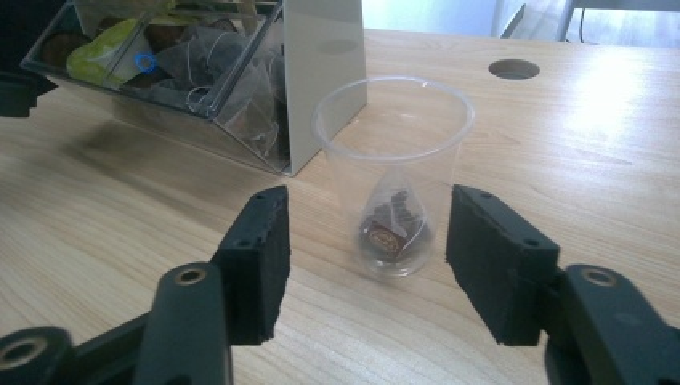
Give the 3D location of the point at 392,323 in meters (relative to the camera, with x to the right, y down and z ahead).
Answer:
(0.027, 0.068, 0.180)

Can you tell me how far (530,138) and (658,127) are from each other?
3.85 inches

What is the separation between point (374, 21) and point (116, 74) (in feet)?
5.820

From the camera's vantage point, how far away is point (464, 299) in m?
0.185

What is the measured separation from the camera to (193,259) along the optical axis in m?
0.226

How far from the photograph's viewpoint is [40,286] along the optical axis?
224 millimetres

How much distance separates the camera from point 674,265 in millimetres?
185

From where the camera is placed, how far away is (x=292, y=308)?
19.3 cm

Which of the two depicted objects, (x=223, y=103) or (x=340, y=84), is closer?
(x=223, y=103)

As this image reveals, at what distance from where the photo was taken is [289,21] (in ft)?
0.720

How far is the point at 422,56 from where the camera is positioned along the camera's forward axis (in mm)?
418

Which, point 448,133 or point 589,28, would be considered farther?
point 589,28

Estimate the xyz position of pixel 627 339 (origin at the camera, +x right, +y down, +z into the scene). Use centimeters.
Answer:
(4.3, 2.2, 5.2)

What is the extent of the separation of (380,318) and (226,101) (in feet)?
0.494

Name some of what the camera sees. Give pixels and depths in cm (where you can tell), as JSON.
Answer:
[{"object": "tea bag", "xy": [393, 223], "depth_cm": 16.9}, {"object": "clear plastic cup", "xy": [392, 169]}]

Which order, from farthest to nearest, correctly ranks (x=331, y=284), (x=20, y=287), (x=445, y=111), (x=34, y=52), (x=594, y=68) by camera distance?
(x=594, y=68), (x=34, y=52), (x=20, y=287), (x=331, y=284), (x=445, y=111)

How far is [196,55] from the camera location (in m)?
0.285

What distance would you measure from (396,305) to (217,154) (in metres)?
0.209
